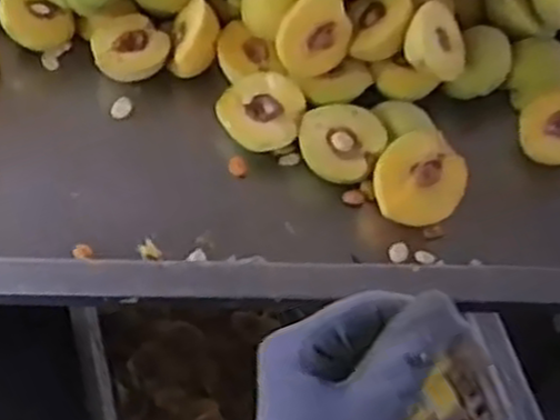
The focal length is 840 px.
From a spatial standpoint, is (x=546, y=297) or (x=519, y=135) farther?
(x=519, y=135)

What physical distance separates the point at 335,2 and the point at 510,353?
34.7 cm

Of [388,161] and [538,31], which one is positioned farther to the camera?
[538,31]

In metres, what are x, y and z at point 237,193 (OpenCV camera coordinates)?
(-0.035, -0.012, 0.688)

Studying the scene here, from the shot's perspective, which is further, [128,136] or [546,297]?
[128,136]

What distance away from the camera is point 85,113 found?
2.311 feet

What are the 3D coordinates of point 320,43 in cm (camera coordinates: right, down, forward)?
(2.9, -12.5, 67.6)

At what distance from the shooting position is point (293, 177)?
68.6 cm

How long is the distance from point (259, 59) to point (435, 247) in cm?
20.6

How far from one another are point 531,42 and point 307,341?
0.505m

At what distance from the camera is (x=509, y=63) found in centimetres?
74.6

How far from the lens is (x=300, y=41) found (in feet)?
2.231

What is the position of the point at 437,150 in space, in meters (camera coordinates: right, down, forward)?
(0.115, -0.042, 0.657)

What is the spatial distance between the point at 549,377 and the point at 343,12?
42.1cm

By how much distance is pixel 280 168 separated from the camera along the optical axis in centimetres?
68.9

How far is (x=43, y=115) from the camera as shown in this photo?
70.5 cm

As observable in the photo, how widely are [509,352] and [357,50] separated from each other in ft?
0.986

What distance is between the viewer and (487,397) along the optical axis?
780 millimetres

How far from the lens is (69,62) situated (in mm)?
714

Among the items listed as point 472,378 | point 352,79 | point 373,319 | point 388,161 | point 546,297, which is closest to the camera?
point 373,319

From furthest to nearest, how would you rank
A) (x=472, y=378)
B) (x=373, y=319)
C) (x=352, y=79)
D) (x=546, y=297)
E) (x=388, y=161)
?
(x=472, y=378) → (x=352, y=79) → (x=388, y=161) → (x=546, y=297) → (x=373, y=319)

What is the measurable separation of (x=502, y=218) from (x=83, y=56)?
1.329 feet

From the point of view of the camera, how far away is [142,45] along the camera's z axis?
700 mm
